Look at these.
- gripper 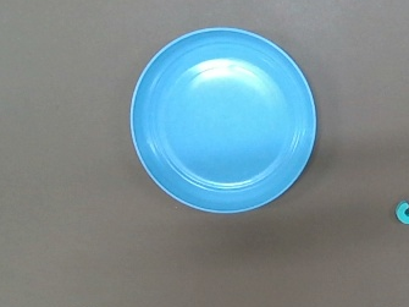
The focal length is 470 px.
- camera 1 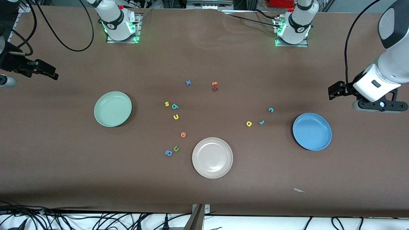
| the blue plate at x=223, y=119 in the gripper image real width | 19.7 centimetres. |
